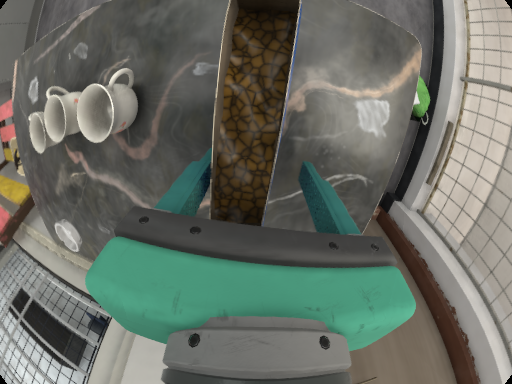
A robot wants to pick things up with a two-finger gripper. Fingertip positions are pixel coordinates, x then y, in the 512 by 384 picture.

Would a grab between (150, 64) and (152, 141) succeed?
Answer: No

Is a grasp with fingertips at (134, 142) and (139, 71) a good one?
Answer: No

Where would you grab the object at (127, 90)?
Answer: [[109, 74], [114, 143]]

